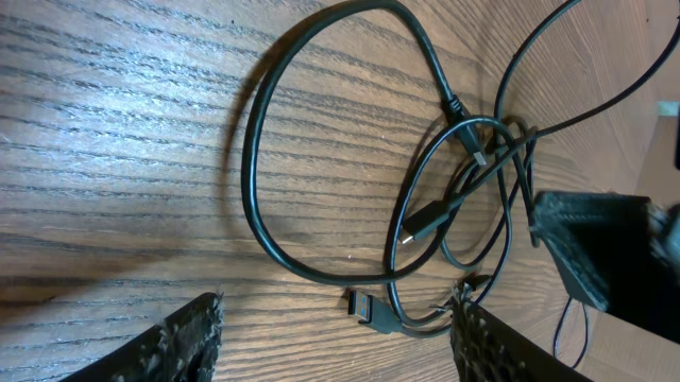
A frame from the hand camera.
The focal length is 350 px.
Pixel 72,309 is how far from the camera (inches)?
Approximately 3.6 inches.

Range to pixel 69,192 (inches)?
The depth is 3.4 inches.

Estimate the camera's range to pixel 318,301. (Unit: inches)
The camera is 6.1 inches from pixel 318,301.

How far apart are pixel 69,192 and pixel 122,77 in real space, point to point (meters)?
They're about 0.032 meters apart.

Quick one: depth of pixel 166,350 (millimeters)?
Its depth is about 66 millimeters.

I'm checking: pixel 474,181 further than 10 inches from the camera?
no

